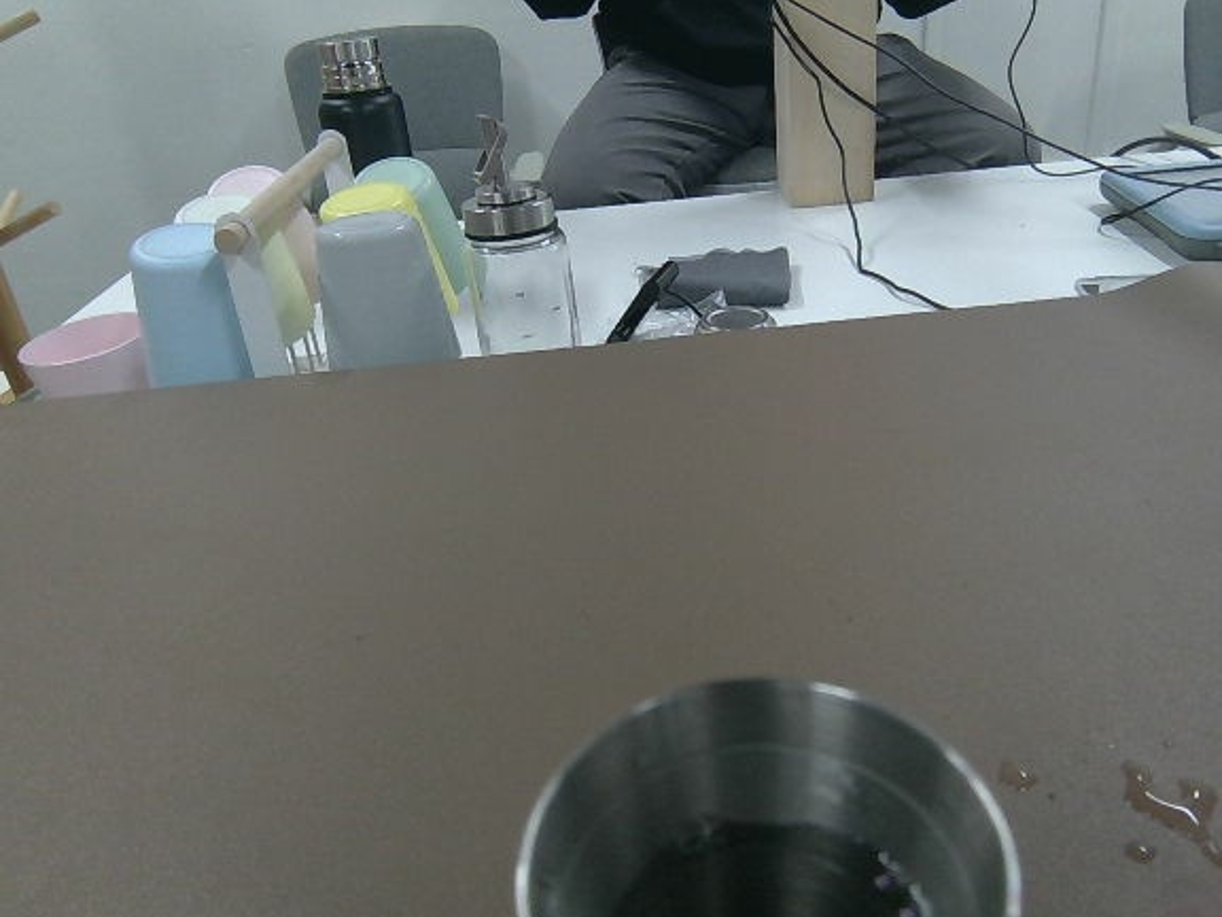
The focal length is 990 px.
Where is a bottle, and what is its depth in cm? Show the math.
Location: (361, 107)
Edge pixels: (318, 113), (394, 90)
Span in pixels = √((394 − 318)² + (113 − 90)²) = 79 px
Physical span ≈ 6.3 cm
Distance = focal length × physical span ÷ span in pixels = 990 × 6.3 ÷ 79 = 78.9 cm
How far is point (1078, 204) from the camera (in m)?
1.014
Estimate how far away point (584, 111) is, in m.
1.283
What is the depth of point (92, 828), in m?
0.251
